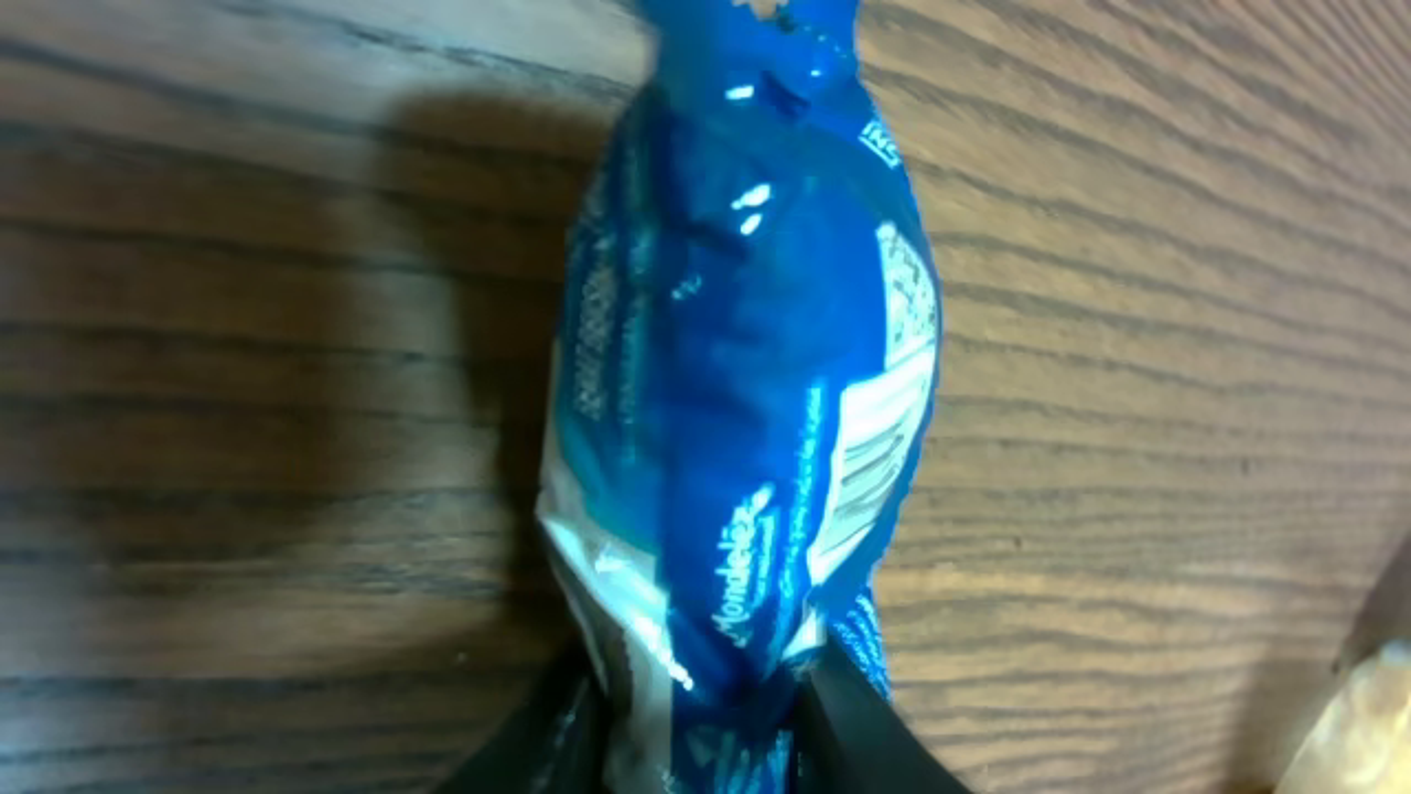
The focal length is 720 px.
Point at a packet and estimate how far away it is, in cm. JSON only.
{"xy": [746, 356], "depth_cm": 5.8}
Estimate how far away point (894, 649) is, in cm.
13.0
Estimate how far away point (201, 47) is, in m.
0.064
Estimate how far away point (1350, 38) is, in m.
0.173
